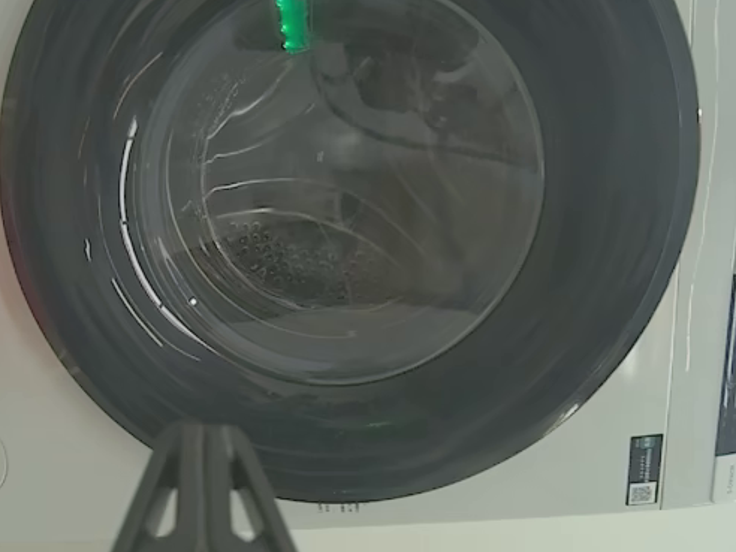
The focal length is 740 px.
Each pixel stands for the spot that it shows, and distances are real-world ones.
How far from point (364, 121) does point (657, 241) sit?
0.195 meters

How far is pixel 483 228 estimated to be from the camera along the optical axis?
53.7 centimetres

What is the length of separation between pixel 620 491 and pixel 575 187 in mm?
232

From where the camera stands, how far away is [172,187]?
1.721 feet

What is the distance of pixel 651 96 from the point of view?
1.555 ft

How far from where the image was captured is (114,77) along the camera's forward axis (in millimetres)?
472

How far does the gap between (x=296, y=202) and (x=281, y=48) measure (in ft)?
0.350

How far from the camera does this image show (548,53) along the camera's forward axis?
0.496m

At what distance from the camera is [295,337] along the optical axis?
1.822 feet

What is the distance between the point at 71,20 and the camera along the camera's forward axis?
44.7cm

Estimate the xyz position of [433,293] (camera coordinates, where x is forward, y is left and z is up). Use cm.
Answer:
(54.6, -4.4, -1.4)

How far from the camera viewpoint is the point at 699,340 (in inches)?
21.18

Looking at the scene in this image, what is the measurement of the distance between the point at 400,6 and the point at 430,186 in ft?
0.390

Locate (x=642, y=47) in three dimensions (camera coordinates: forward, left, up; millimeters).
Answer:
(468, -151, 128)

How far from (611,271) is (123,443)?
37.0cm

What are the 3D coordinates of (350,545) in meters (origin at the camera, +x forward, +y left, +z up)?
(1.292, 0.028, -0.468)

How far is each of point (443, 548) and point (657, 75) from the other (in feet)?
3.276

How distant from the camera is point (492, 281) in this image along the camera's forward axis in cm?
53.7
